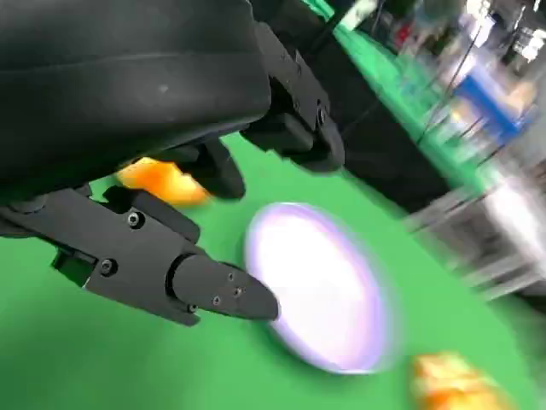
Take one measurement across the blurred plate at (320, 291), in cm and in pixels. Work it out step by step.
Physical size ≈ 18.7 cm
Opposite edges: (285, 202), (355, 373)
Size in the image = sqrt((355 - 285)^2 + (373 - 202)^2) = 185 px
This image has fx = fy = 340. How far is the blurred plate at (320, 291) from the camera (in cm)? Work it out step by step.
Distance = focal length * physical size / size in the image = 340 * 18.7 / 185 = 34.4 cm
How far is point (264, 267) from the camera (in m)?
0.33
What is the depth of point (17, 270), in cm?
20.9
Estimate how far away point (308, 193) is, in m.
0.48
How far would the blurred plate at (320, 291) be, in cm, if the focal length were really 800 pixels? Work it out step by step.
Distance = focal length * physical size / size in the image = 800 * 18.7 / 185 = 80.9 cm
